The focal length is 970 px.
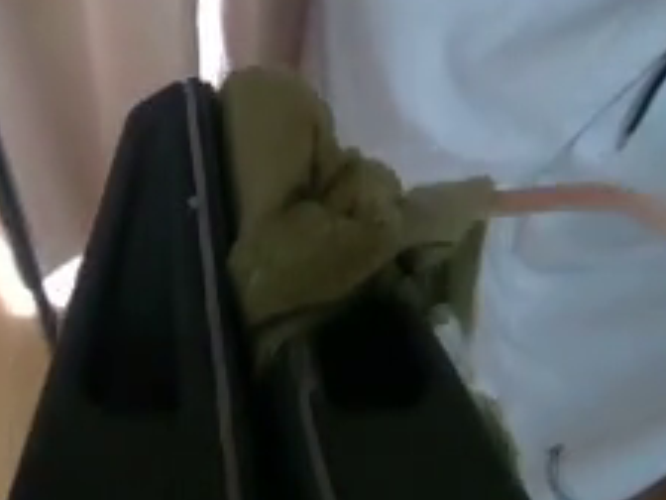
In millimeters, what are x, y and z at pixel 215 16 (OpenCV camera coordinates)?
(-106, -209, 856)

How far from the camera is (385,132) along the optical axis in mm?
778

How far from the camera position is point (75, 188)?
1168 mm

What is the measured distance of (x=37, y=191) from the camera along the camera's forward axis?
44.21 inches

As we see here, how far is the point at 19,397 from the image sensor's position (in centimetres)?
129.3

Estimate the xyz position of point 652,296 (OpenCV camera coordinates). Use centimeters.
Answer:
(21.0, 2.9, 71.5)

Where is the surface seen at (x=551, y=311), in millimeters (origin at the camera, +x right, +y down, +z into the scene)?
(169, 47, 835)

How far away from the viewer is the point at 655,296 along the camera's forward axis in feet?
2.348

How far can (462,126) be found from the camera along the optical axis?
72.6 centimetres

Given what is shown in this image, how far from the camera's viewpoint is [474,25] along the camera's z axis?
687mm

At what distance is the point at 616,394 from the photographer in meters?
0.836

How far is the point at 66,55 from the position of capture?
3.124 feet
